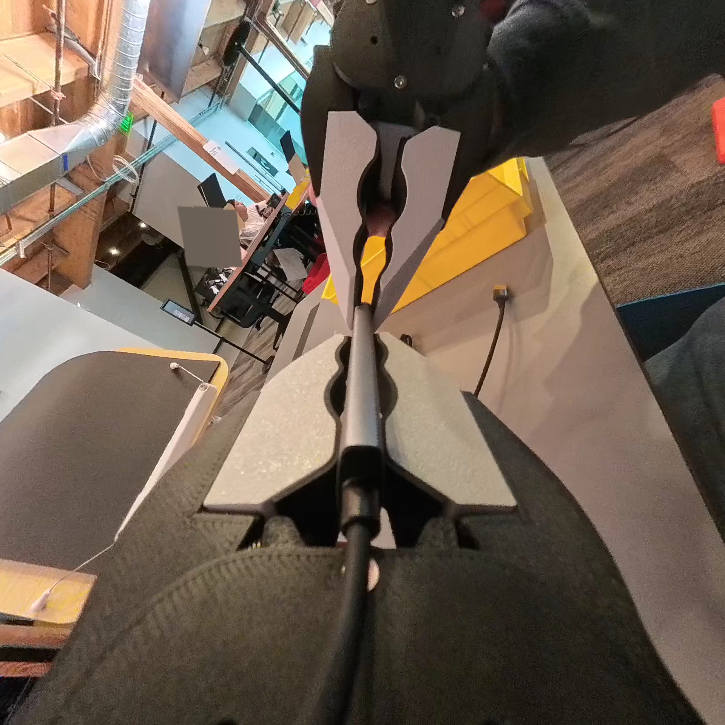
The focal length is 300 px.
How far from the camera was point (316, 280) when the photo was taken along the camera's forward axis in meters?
2.901

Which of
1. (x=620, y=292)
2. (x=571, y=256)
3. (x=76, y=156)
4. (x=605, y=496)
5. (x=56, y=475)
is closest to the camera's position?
(x=605, y=496)

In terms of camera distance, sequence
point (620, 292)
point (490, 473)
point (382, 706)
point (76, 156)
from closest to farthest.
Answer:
1. point (382, 706)
2. point (490, 473)
3. point (620, 292)
4. point (76, 156)

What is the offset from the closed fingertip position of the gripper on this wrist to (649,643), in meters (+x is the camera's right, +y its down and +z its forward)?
(0.042, 0.052, -0.097)

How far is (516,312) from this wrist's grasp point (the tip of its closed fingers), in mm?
234

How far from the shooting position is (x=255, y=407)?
0.287ft

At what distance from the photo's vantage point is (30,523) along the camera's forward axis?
1.133 feet

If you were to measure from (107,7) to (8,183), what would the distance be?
76.57 inches

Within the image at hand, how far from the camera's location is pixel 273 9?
4.800 meters

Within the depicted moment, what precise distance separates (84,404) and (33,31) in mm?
5029

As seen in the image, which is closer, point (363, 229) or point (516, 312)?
point (363, 229)

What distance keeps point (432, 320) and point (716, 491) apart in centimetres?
28.9

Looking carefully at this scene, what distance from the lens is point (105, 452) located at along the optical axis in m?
0.395

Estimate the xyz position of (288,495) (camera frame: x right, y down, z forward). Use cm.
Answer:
(-1.6, 2.8, 6.4)

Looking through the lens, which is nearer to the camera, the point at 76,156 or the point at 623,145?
the point at 623,145

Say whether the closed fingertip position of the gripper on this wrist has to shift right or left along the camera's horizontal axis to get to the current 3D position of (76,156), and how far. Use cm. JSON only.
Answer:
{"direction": "left", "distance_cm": 302.8}

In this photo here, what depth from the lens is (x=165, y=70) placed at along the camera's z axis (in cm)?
359.9

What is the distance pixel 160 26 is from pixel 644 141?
476.0 cm

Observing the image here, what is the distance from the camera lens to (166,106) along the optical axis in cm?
373.0

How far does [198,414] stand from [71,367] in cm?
28.4

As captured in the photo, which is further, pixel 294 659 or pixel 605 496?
pixel 605 496

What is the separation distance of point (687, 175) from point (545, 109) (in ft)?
4.165

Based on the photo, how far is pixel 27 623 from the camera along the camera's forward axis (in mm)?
2729

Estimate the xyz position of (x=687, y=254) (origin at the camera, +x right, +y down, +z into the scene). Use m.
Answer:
(0.926, -0.309, 0.868)

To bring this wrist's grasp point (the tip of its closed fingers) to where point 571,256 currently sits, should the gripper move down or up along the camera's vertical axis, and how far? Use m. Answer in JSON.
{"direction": "up", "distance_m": 0.093}

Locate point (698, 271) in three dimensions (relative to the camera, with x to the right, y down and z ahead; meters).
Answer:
(0.914, -0.247, 0.826)

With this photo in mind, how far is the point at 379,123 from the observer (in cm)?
15.8
